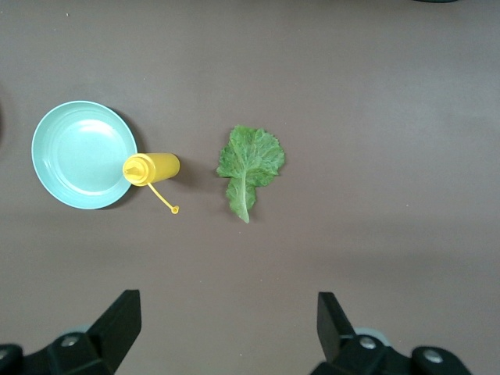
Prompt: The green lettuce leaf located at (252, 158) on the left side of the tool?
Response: No.

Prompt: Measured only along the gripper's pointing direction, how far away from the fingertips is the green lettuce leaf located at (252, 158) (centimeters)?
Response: 39.5

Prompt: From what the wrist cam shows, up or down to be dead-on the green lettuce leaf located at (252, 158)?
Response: up

